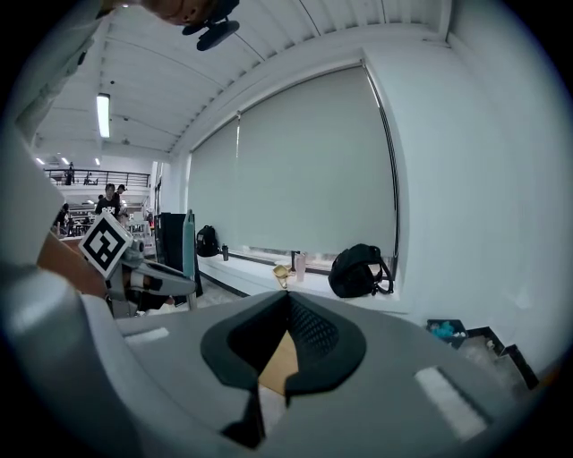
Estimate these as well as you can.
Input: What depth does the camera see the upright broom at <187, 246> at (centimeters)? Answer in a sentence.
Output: The estimated depth of the upright broom at <187, 246> from the camera is 20.9 cm.
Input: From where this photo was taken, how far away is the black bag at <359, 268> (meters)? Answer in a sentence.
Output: The camera is separated from the black bag at <359, 268> by 0.799 m.
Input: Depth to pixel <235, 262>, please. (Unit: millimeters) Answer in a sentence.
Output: Pixel <235, 262> appears at a camera distance of 1689 mm.
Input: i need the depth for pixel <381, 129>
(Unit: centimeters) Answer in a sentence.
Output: In this image, the depth of pixel <381, 129> is roughly 84.6 cm.
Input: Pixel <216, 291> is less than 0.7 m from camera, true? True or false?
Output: false
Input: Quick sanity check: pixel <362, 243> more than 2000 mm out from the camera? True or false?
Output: false
